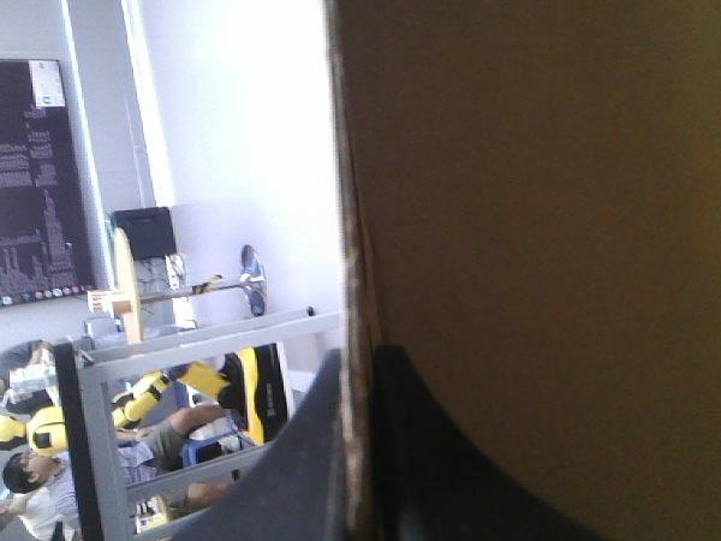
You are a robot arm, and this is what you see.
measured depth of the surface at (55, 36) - 190.9 inches
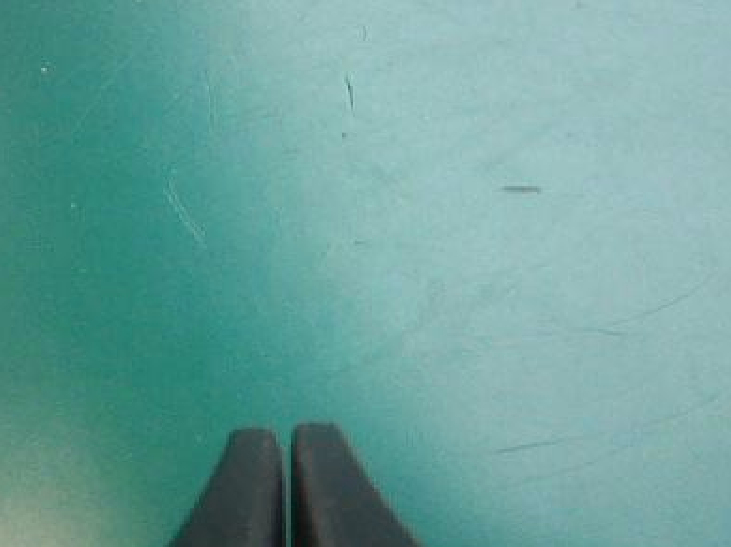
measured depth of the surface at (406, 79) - 9.5 inches
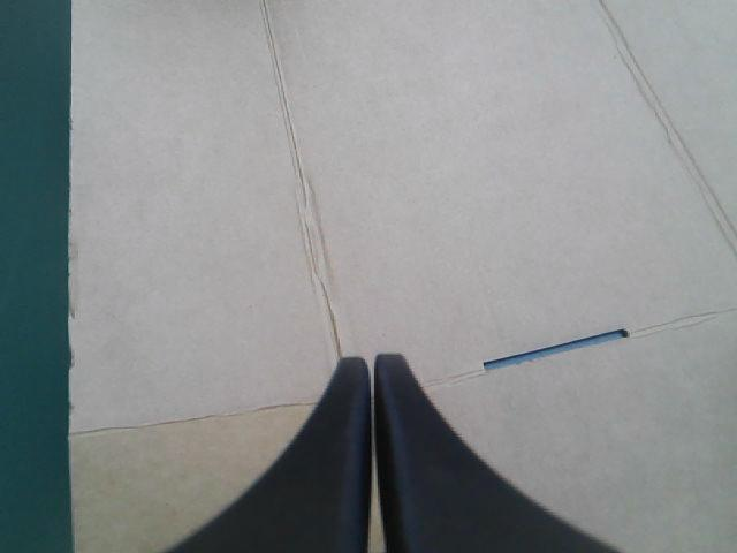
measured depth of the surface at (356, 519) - 2.5 inches
